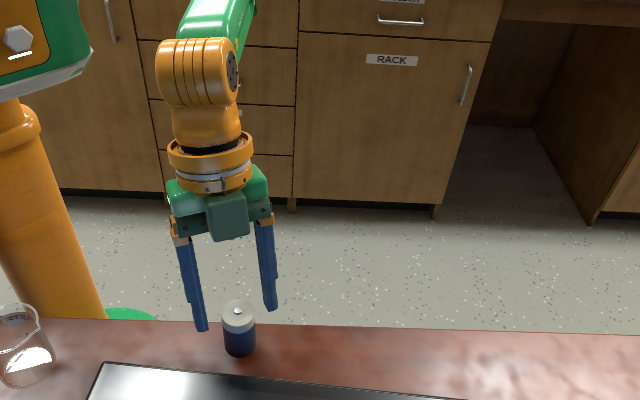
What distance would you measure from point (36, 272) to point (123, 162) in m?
0.781

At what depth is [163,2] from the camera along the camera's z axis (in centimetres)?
135.1

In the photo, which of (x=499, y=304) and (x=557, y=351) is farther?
(x=499, y=304)

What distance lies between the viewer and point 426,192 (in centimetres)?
181.4

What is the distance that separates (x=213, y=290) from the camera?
5.336 ft

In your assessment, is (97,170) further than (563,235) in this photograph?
No

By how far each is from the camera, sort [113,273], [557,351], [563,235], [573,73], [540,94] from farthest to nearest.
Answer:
[540,94], [573,73], [563,235], [113,273], [557,351]

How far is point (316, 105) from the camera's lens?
61.74 inches

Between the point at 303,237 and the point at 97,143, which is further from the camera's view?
the point at 303,237

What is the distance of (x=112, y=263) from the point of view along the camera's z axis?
5.515 ft

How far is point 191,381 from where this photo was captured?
477mm

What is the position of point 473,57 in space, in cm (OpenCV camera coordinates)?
(44.4, -41.3, 146.4)

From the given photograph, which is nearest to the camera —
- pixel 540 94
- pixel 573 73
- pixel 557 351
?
pixel 557 351

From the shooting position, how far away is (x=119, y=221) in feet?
5.986

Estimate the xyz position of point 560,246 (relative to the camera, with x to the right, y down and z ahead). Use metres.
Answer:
(0.892, 0.173, 1.877)

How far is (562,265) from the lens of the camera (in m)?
1.806

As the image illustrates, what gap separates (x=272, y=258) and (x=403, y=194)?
4.551ft

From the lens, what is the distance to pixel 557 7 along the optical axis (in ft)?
4.555

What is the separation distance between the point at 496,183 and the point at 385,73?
0.891 m

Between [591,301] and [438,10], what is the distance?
1.086 m

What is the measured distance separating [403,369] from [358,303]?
1110mm

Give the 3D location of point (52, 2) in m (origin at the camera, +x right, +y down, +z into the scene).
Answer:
(-0.309, -0.228, 0.584)

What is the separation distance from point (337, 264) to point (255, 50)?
75.4 centimetres
